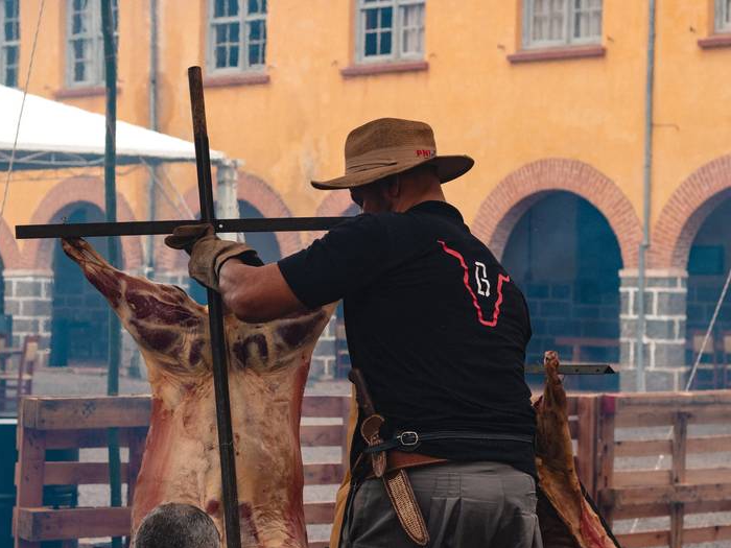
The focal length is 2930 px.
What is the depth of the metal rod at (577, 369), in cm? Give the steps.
Edge pixels: (525, 369), (614, 369)
Physical span ≈ 23.5 cm
Span in the image = 614 - 525 = 89 px
Distance from the camera = focal length · physical span / span in the image = 2930 · 23.5 / 89 = 773.7 cm
